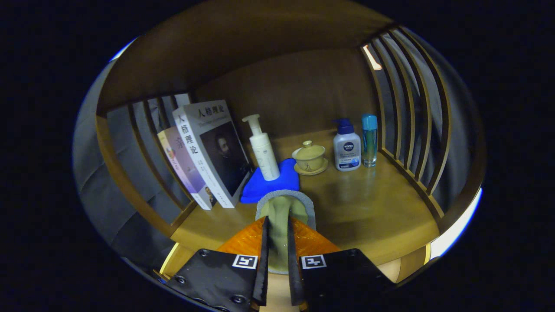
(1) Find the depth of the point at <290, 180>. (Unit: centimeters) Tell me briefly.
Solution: Roughly 30.1 centimeters from the viewpoint.
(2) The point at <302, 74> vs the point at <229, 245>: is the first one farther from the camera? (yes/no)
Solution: yes
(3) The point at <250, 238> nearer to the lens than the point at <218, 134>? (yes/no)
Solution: yes
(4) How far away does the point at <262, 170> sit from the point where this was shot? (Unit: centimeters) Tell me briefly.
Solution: Somewhere near 32.9 centimeters.
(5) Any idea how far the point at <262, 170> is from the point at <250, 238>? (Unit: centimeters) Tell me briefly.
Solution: ~24.1 centimeters
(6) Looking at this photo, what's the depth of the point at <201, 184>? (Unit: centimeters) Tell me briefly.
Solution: That's 29.0 centimeters.
